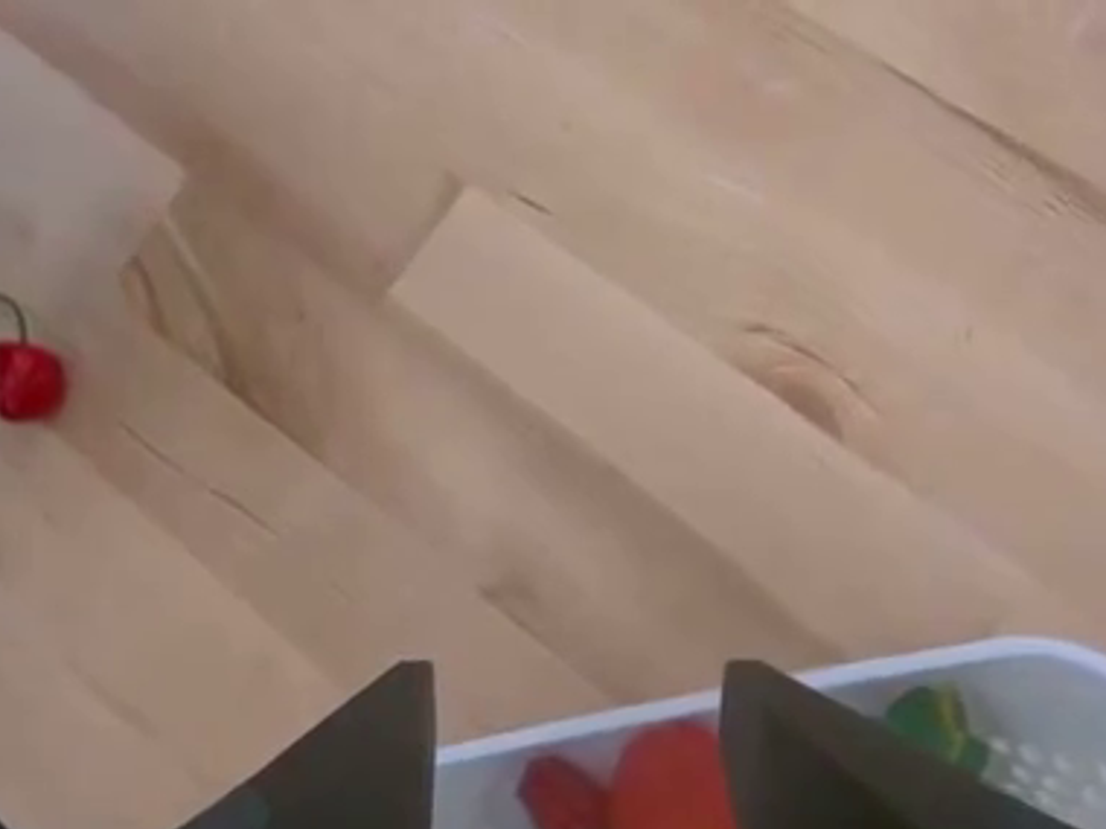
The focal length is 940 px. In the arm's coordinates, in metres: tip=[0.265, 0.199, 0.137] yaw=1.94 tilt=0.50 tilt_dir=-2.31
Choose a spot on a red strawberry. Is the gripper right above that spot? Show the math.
Red strawberry: at (563, 798)
Where the gripper would land: (670, 641)
Offset right in the picture ≈ -0.026 m
Offset up in the picture ≈ -0.039 m
Picture right, in the arm's axes = (cos(yaw), sin(yaw)) = (cos(1.94), sin(1.94)) = (-0.361, 0.933)
Picture up, in the arm's axes = (-sin(yaw), cos(yaw)) = (-0.933, -0.361)
Move = offset right × picture right + offset up × picture up = -0.026 × (-0.361, 0.933) + (-0.039) × (-0.933, -0.361) = (0.046, -0.010) m
Target = tip + move = (0.265, 0.199) + (0.046, -0.010) = (0.311, 0.189) m
Length of the move = √(0.046² + (-0.010)²) = 0.047 m
Lined up (within 0.02 m)? 0.047 ≥ 0.02, so no
